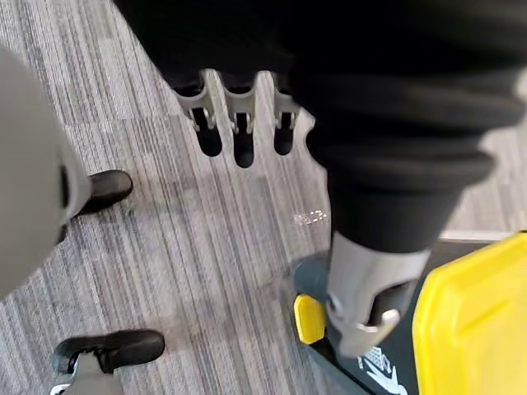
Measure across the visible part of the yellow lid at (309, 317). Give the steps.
Physical size ≈ 12.2 cm
Endpoints: (306, 294), (313, 342)
Size in the image = √((313 − 306)² + (342 − 294)²) = 49 px
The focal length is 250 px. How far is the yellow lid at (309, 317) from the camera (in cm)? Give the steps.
Depth = focal length × physical size ÷ size in the image = 250 × 12.2 ÷ 49 = 62.2 cm
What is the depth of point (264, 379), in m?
0.62
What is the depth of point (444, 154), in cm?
6.3
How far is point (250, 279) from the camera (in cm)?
62.9
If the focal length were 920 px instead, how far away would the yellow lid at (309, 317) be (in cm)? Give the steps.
Depth = focal length × physical size ÷ size in the image = 920 × 12.2 ÷ 49 = 229.1 cm
